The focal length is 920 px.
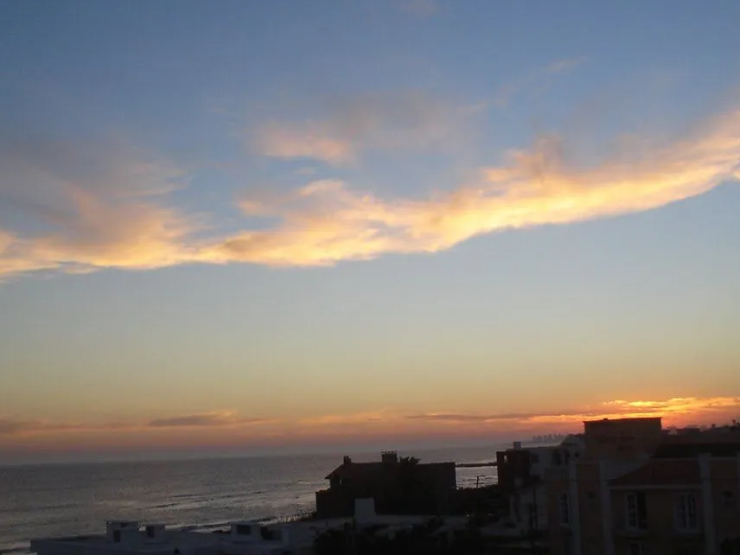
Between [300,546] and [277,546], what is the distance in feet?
4.81

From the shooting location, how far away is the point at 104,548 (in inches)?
1733

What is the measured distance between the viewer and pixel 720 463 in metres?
38.0

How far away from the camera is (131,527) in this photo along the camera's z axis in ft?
178

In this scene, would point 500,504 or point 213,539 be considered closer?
point 213,539

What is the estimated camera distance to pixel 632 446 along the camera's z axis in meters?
54.6

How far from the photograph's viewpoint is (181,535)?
5184 centimetres

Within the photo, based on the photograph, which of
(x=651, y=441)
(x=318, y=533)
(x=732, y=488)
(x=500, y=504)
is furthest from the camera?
(x=500, y=504)

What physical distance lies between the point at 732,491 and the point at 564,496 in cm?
794

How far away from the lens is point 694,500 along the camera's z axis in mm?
38848

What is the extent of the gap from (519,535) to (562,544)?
25.7ft

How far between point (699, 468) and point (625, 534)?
453 centimetres

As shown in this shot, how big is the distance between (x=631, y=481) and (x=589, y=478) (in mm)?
2085

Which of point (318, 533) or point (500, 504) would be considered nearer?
point (318, 533)

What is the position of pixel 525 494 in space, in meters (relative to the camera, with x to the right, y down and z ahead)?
(9.21, 12.97, 55.26)

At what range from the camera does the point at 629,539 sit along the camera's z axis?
4061 centimetres

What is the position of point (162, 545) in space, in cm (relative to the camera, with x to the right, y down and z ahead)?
(-1099, 1425, 4837)

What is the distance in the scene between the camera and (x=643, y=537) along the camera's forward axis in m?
40.3

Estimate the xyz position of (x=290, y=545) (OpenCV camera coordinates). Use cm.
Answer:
(-402, 1357, 4648)

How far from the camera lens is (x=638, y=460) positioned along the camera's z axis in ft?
152

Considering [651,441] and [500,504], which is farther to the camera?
[500,504]

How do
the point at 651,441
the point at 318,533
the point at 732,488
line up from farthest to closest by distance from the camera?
the point at 651,441 > the point at 318,533 > the point at 732,488

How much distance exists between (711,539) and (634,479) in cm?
415
